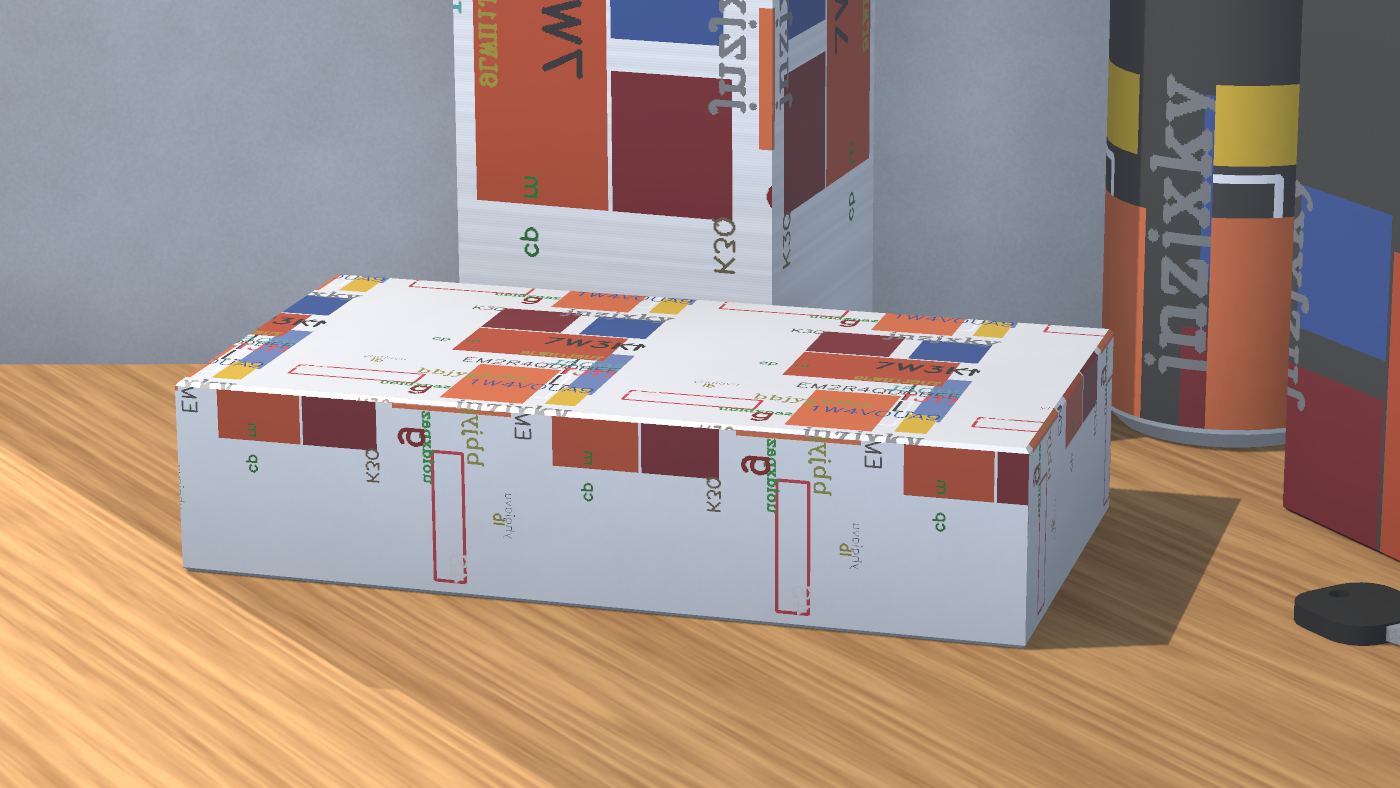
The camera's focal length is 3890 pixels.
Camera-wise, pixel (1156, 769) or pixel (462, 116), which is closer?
pixel (1156, 769)
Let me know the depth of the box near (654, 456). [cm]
70.2 cm
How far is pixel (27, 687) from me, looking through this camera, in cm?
67.6 cm
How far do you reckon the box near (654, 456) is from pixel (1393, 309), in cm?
14.3 cm
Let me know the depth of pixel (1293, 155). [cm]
78.7 cm
